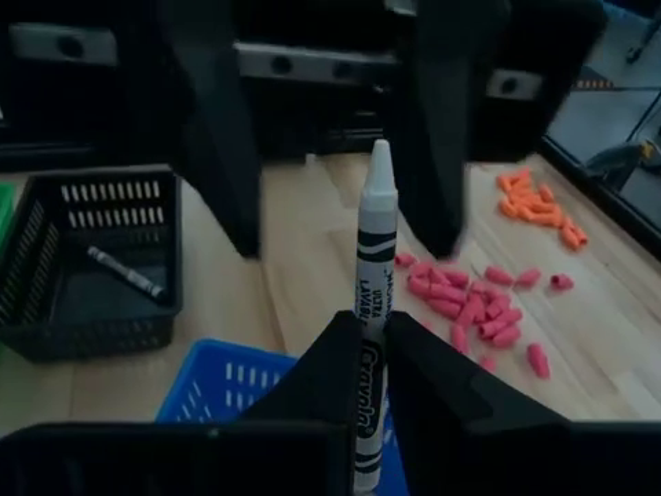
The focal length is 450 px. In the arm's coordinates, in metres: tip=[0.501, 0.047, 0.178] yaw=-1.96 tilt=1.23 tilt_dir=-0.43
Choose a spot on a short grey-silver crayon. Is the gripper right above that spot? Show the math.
Short grey-silver crayon: pixel (372, 255)
Going straight down, the gripper lands at: (376, 326)
Offset right in the picture ≈ -0.005 m
Offset up in the picture ≈ -0.001 m
Picture right, in the arm's axes = (cos(yaw), sin(yaw)) = (cos(-1.96), sin(-1.96)) = (-0.379, -0.925)
Picture up, in the arm's axes = (-sin(yaw), cos(yaw)) = (0.925, -0.379)
Move = offset right · picture right + offset up · picture up = -0.005 · (-0.379, -0.925) + (-0.001) · (0.925, -0.379) = (0.001, 0.005) m
Goal = tip + move = (0.501, 0.047) + (0.001, 0.005) = (0.502, 0.052) m
Length of the move = √(0.001² + 0.005²) = 0.005 m
Lined up (within 0.02 m)? 0.005 < 0.02, so yes
